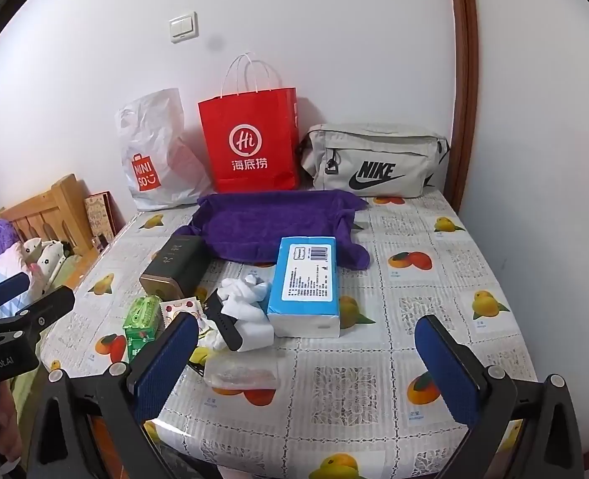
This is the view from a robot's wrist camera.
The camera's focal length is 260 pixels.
Input: What distance separates the point at x=426, y=443 from the point at x=252, y=229?
(A) 20 inches (B) 10 inches (C) 14 inches (D) 28 inches
Output: (A) 20 inches
Input: What distance separates the point at x=262, y=284 from the point at x=192, y=178?
(A) 36 inches (B) 17 inches (C) 77 inches
Output: (B) 17 inches
Input: What distance separates the point at x=497, y=336 from the point at x=436, y=155?
(A) 19 inches (B) 30 inches (C) 48 inches
Output: (A) 19 inches
Input: What's the range from the camera to the point at x=192, y=178?
(A) 7 inches (B) 25 inches (C) 4 inches (D) 13 inches
Output: (B) 25 inches
